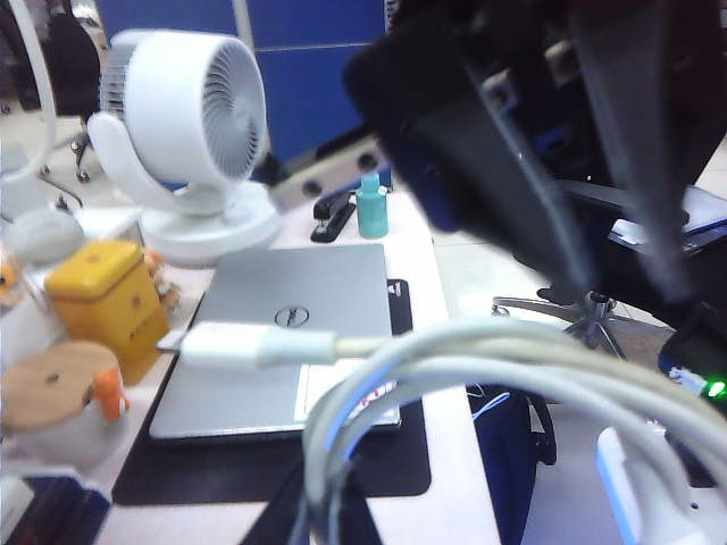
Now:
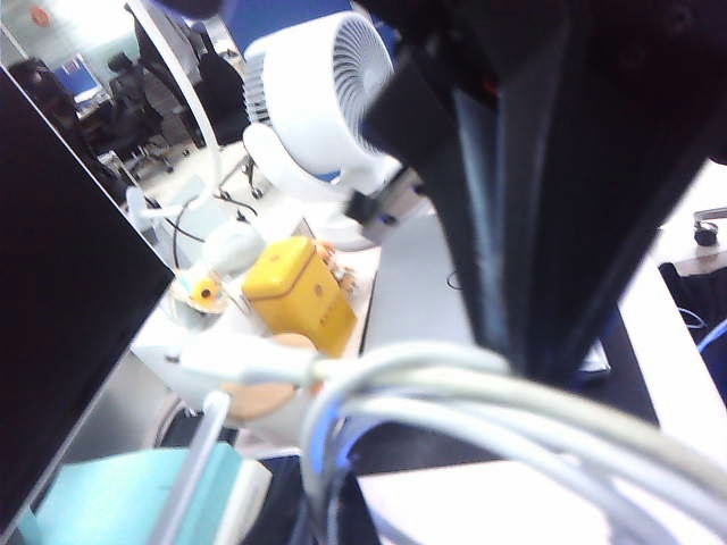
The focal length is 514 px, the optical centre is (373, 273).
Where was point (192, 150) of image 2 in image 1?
[15, 110]
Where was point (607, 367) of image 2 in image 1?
[398, 422]
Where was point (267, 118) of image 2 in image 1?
[121, 111]
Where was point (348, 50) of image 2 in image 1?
[223, 72]
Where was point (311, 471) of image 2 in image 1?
moved
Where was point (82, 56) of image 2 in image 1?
out of view
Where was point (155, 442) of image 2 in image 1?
out of view
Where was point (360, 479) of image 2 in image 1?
[137, 510]
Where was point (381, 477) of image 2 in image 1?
[161, 509]
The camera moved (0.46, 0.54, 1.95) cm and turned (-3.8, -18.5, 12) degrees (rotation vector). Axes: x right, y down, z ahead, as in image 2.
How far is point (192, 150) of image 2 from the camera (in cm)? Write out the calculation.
Match in image 1: (15, 110)
Lens distortion: small
With the camera's turn undone = (15, 110) rotated by (3.8, 18.5, -12) degrees = (193, 152)
Parallax in y = 152 − 150 = 2 px, too small to triangulate
Depth by eye ≈ 505.8 cm
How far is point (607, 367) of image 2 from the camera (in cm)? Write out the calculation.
Match in image 1: (398, 422)
Lens distortion: small
With the camera's turn undone = (398, 422) rotated by (3.8, 18.5, -12) degrees = (600, 369)
Parallax in x = 600 − 607 = -7 px, too small to triangulate
Depth by eye ≈ 41.4 cm
